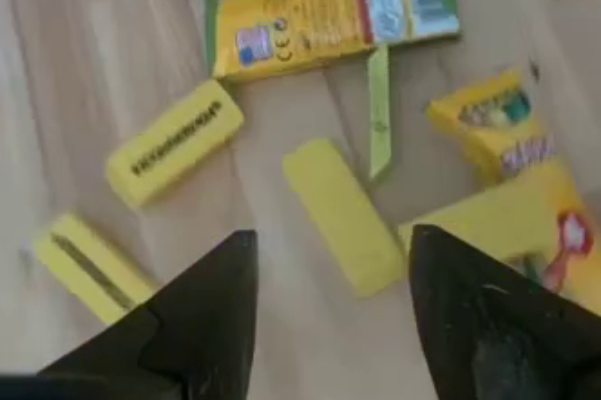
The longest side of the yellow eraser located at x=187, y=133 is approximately 6 centimeters.
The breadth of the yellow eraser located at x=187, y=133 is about 2 centimeters.
